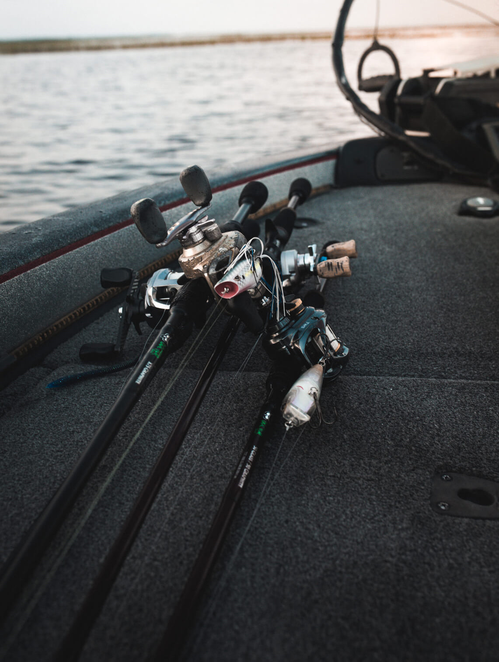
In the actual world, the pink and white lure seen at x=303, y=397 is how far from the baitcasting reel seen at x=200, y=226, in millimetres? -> 181
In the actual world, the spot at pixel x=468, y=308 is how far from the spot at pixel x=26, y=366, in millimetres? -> 541
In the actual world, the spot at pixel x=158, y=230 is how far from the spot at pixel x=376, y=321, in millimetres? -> 345
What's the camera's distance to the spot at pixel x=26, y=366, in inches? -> 30.4
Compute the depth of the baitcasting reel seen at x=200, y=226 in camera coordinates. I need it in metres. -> 0.612
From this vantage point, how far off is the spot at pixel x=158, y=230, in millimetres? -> 586
